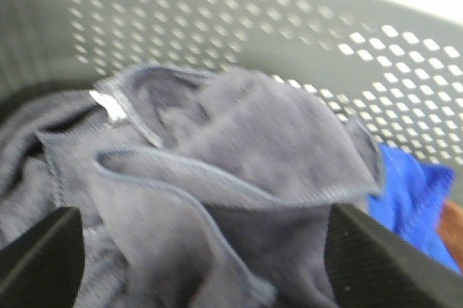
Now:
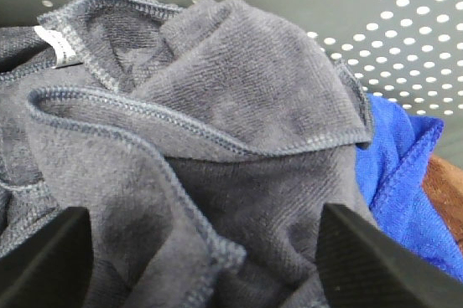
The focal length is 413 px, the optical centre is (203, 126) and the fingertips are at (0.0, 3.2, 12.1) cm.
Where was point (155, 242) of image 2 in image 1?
[199, 280]
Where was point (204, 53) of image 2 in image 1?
[233, 116]
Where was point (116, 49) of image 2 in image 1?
[159, 110]
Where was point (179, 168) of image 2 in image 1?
[215, 215]
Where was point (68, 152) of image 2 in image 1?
[126, 202]
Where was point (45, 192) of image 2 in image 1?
[105, 236]
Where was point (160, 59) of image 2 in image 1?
[196, 120]
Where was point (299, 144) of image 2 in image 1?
[316, 195]
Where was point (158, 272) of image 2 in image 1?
[203, 306]
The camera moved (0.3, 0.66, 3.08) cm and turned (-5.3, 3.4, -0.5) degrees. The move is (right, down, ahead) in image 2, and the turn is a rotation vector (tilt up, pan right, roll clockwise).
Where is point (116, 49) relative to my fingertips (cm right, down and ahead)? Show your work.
Match in image 1: (159, 110)
Lens distortion: small
Corrected for the turn = (159, 110) rotated by (5.3, -3.4, 0.5) degrees = (134, 71)
Parallax in y = 71 - 49 = 22 px
Pixels from centre = 71 - 126 = -55 px
Depth = (focal length * move down - pixels from centre * move ahead) / parallax = (413 * 0.66 - (-55) * 3.08) / 22 = (272.58 - (-169.4)) / 22 = 441.98 / 22 = 20.1 cm
Right of the camera = (x - centre x) * depth / focal length = (116 - 203) * 20.1 / 413 = -4.2 cm
Down from the camera = (y - centre y) * depth / focal length = (49 - 126) * 20.1 / 413 = -3.7 cm
From the fingertips = (right, down, depth) - fingertips = (-4.2, -3.7, 20.1) - (0.0, 3.2, 12.1) = (-4.2, -6.9, 8.0) cm
Between the fingers? no
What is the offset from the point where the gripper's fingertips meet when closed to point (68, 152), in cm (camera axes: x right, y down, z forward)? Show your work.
Match in image 1: (126, 202)
Lens distortion: small
Corrected for the turn = (126, 202) rotated by (5.3, -3.4, 0.5) degrees = (101, 163)
Parallax in x = 101 - 68 = 33 px
Pixels from centre = 101 - 203 = -102 px
Depth = (focal length * move right - pixels from centre * move ahead) / parallax = (413 * 0.3 - (-102) * 3.08) / 33 = (123.9 - (-314.16)) / 33 = 438.06 / 33 = 13.3 cm
Right of the camera = (x - centre x) * depth / focal length = (68 - 203) * 13.3 / 413 = -4.3 cm
Down from the camera = (y - centre y) * depth / focal length = (152 - 126) * 13.3 / 413 = 0.8 cm
From the fingertips = (right, down, depth) - fingertips = (-4.3, 0.8, 13.3) - (0.0, 3.2, 12.1) = (-4.3, -2.4, 1.2) cm
Between the fingers? no
